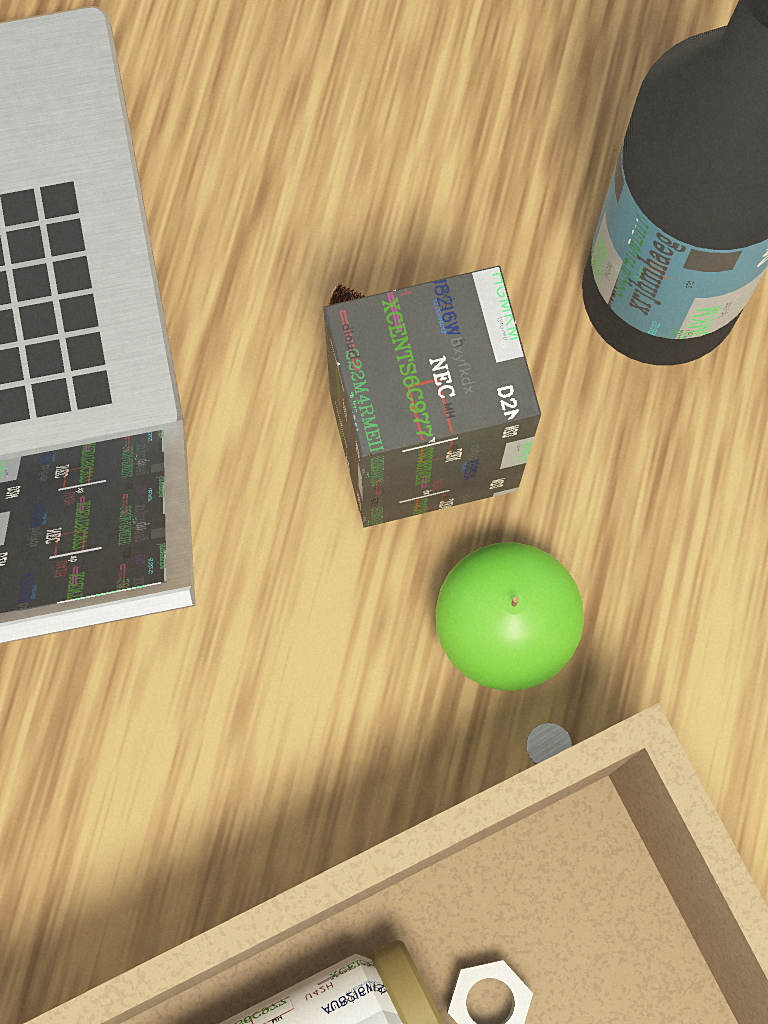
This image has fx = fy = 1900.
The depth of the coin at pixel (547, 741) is 85cm.
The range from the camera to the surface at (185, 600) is 69cm.
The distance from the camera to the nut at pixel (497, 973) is 81cm.
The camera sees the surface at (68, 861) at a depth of 84cm.
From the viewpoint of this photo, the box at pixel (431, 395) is 75cm away.
